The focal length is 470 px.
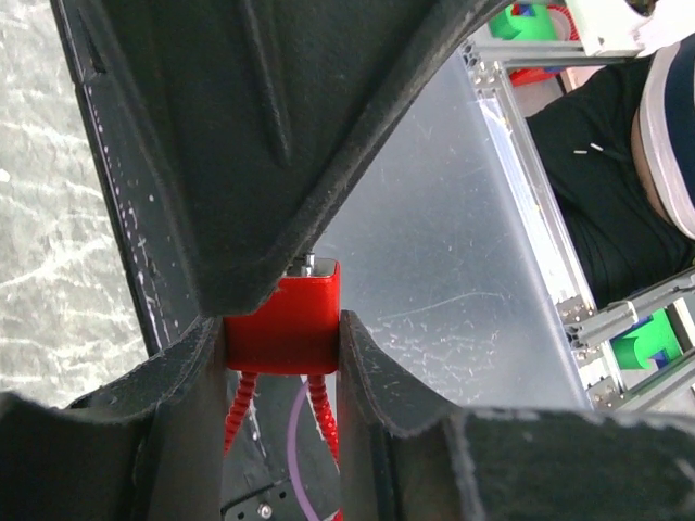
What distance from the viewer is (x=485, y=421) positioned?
3.7 cm

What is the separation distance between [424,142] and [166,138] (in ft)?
1.83

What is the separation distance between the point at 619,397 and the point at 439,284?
12.67 inches

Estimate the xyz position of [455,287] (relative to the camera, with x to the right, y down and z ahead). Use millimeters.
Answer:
(128, 32, 574)

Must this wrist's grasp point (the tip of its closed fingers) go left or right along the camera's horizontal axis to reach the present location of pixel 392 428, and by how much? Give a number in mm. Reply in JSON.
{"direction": "right", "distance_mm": 24}

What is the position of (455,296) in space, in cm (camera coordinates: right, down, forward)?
(12.7, 4.3, 57.0)

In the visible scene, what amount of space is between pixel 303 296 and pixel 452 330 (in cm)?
45.7

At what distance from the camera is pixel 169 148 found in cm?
7.8

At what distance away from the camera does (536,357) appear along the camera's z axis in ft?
2.02

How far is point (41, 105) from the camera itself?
393 millimetres

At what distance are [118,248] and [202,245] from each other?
0.36 m

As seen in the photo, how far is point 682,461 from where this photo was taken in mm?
34

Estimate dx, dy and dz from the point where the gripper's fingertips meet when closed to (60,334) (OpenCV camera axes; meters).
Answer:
(-0.215, 0.042, 0.212)

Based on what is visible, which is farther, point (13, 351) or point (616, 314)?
point (616, 314)

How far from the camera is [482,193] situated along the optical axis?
2.091ft

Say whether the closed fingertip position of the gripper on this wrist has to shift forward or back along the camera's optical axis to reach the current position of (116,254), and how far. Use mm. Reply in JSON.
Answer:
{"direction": "forward", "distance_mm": 248}

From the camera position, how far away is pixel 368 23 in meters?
0.07

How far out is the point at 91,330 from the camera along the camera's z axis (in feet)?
1.22

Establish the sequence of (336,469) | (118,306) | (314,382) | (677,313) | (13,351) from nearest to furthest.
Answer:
1. (314,382)
2. (13,351)
3. (118,306)
4. (336,469)
5. (677,313)

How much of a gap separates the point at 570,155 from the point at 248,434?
69.9 centimetres

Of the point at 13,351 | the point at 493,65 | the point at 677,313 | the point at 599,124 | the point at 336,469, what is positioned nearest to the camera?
the point at 13,351

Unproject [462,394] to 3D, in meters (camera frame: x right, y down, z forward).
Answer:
(0.128, 0.152, 0.541)

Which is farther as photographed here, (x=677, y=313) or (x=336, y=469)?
(x=677, y=313)

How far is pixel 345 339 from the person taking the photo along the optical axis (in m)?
0.12

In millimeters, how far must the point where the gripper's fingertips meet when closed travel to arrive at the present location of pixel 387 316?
375
